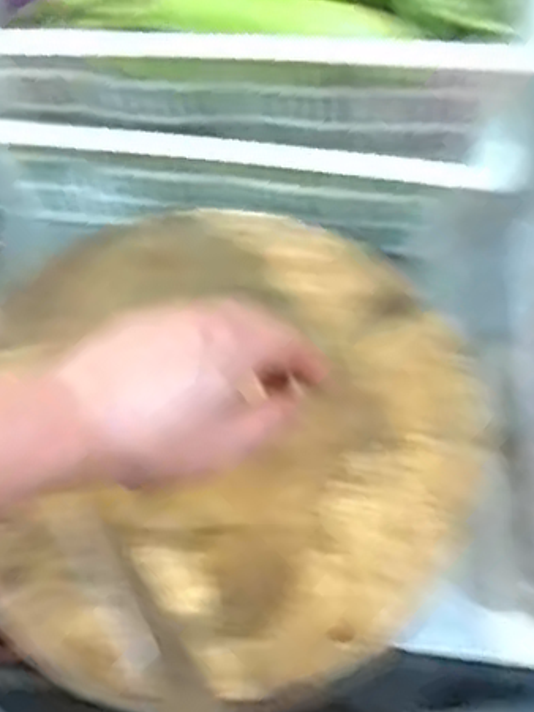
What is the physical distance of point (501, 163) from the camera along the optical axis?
2.668ft

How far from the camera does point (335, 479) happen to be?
28.68 inches

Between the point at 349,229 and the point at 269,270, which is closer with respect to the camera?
the point at 269,270

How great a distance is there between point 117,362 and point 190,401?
3.7cm

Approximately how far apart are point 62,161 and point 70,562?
1.185 feet

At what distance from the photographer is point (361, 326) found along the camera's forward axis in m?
0.788

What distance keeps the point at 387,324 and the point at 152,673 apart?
0.332 m

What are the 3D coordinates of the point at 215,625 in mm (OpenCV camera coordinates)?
(-36, 187, 657)

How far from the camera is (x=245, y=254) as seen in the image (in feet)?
2.673

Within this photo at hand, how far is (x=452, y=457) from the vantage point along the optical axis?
0.726m

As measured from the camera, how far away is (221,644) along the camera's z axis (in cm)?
64.9

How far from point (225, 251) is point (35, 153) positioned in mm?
192

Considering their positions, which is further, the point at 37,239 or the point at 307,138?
the point at 37,239

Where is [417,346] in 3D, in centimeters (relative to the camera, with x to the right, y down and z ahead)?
(12.2, -0.7, 77.7)

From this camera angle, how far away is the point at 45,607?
0.658m

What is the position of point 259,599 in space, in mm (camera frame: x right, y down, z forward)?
(-5, 172, 673)

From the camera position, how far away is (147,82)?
2.468ft

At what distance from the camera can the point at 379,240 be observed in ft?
2.959

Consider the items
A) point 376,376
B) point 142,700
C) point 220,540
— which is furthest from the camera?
point 376,376

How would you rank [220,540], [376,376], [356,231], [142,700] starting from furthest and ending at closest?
[356,231] → [376,376] → [220,540] → [142,700]

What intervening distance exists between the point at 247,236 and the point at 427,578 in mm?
322

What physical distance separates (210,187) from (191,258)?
3.09 inches
